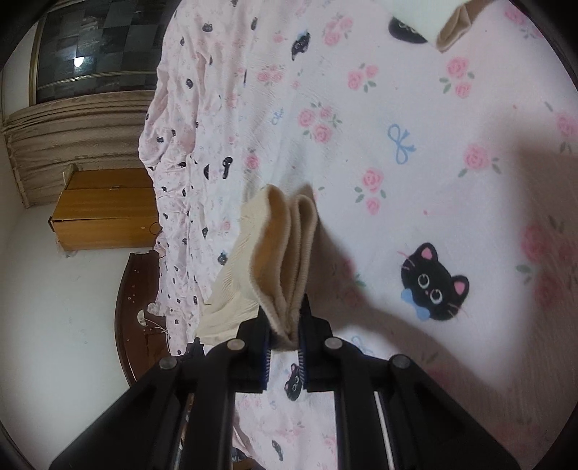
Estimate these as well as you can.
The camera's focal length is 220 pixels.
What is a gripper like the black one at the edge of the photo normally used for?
It is used for grasping and moving objects.
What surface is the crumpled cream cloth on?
It is on a pale pink fabric cover printed with flowers, bows and black cats.
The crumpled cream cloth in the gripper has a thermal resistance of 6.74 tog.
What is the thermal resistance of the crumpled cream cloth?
The cream cloth has a thermal resistance of 6.74 tog.
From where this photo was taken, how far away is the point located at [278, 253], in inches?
Approximately 4.6 inches.
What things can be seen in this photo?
Cream cloth, black gripper, patterned pink fabric, brown furniture, pale wall
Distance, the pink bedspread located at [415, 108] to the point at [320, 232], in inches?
Approximately 3.2 inches.
